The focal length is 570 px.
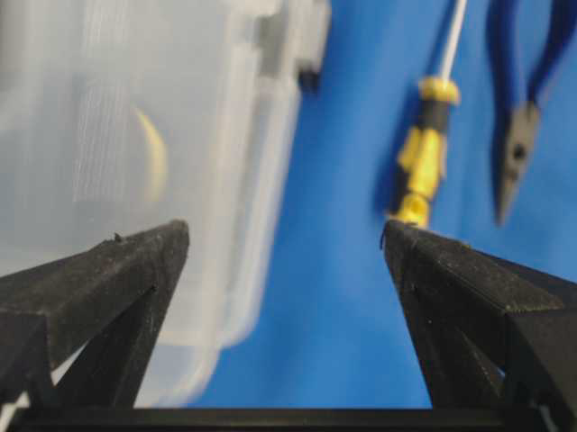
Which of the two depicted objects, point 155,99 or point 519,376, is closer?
point 519,376

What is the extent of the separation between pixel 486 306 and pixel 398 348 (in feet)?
0.809

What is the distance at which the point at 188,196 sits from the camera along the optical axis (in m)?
0.316

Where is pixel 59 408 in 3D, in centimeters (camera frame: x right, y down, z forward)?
(-3.7, 3.3, 9.7)

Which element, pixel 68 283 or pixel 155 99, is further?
pixel 155 99

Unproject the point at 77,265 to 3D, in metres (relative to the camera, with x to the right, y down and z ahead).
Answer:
(-0.041, 0.011, 0.118)

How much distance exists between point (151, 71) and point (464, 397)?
0.242 meters

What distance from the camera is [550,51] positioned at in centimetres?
32.0

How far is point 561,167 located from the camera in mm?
325

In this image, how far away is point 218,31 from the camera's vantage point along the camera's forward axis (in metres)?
0.300

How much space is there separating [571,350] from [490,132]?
0.256 metres

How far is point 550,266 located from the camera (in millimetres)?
332

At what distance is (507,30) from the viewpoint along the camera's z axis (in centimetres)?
31.5

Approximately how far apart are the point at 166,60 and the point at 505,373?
258 mm

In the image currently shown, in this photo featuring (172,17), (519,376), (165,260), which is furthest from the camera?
(172,17)

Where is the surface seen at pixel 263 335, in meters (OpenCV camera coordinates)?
(-0.008, 0.070, 0.326)

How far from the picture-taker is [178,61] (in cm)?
30.4

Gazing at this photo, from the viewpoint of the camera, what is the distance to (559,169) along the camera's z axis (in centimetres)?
32.5

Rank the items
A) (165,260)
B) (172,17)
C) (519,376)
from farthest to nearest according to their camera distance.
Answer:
(172,17), (165,260), (519,376)

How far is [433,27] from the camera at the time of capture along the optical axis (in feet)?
1.022

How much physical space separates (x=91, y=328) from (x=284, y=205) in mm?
216

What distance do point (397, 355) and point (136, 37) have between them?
0.750 feet
